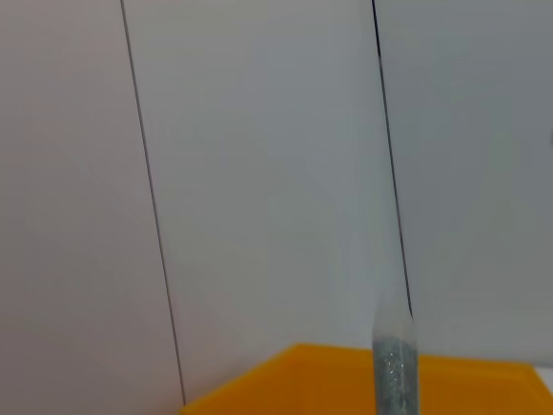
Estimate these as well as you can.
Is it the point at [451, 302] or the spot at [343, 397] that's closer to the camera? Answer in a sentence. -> Of the point at [451, 302] and the spot at [343, 397], the shallower in depth is the spot at [343, 397].
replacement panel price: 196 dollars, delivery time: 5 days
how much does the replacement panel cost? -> the replacement panel costs 196 dollars.
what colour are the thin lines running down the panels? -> the thin lines are dark, close to black.
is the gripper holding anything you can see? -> no, nothing can be seen held in a gripper here.
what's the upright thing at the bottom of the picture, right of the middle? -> a greyish, see-through strip with a pointed tip
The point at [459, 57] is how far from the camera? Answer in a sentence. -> The picture puts the point at [459, 57] at a depth of 68.7 centimetres.
